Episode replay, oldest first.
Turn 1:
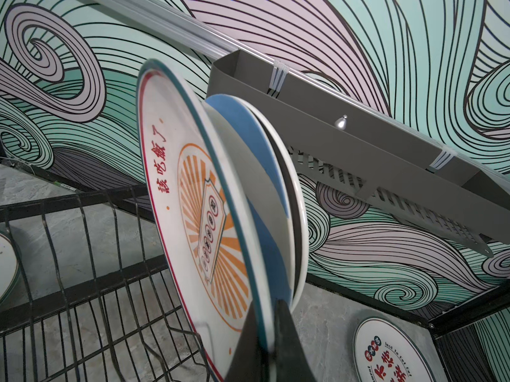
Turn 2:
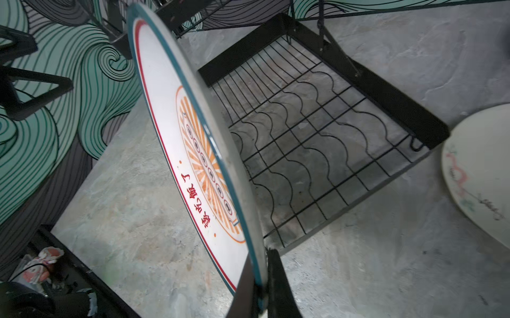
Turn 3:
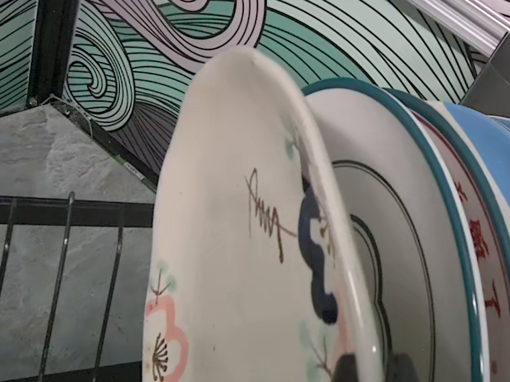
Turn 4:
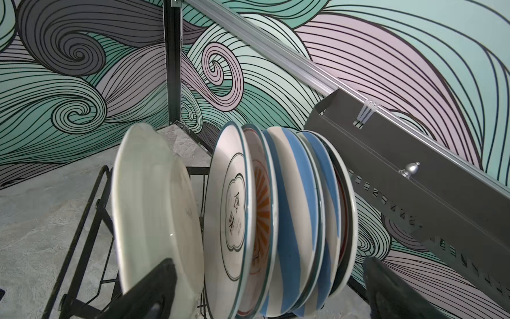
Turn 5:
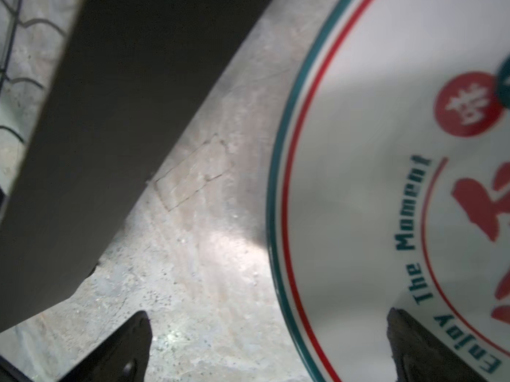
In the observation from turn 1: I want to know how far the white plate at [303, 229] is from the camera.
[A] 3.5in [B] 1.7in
[A]
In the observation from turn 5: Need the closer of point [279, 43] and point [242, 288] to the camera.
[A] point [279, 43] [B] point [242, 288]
[A]
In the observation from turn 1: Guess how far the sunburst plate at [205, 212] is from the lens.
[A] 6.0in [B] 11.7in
[A]
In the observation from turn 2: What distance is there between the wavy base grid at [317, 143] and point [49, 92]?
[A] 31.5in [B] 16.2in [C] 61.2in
[B]
